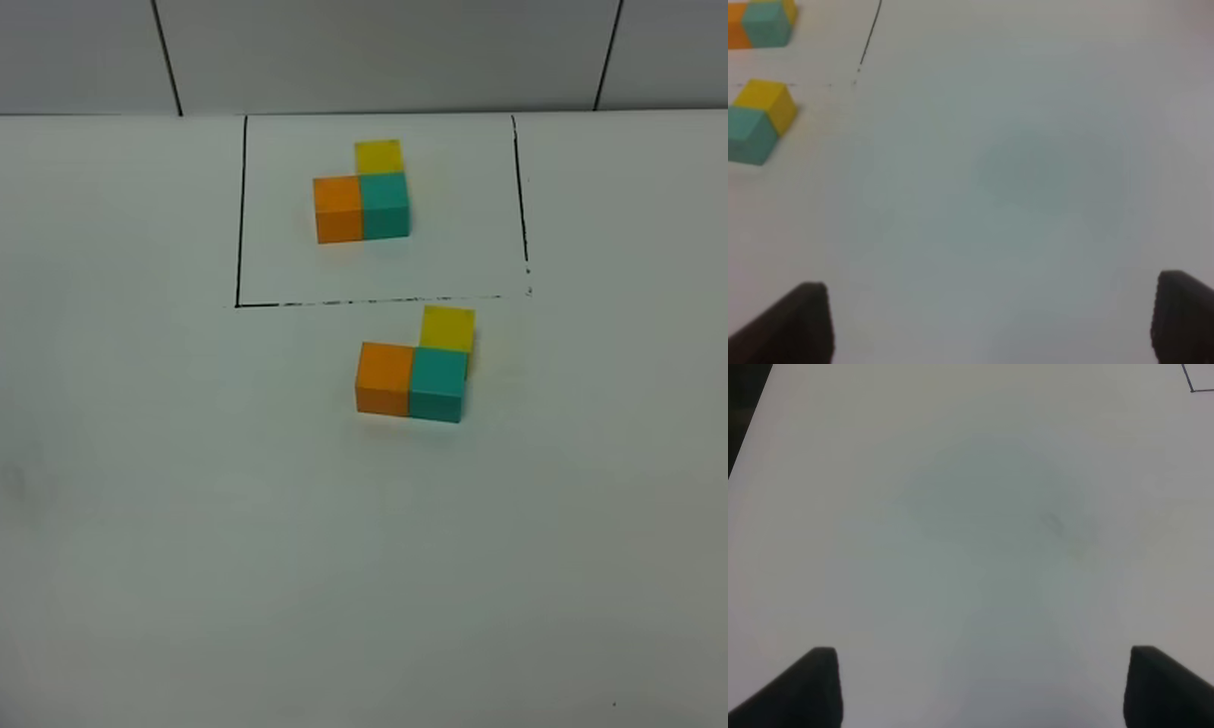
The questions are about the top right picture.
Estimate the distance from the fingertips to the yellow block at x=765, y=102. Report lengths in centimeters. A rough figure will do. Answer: 39
